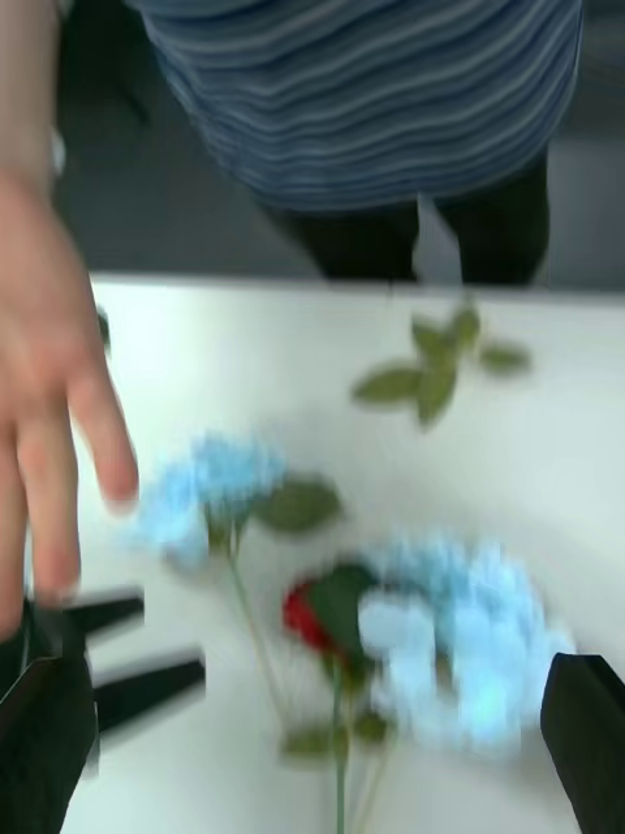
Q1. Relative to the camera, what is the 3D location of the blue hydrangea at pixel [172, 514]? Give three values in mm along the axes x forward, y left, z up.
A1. (391, 102, -73)

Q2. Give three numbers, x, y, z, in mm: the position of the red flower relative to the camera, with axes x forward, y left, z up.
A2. (405, 8, -156)

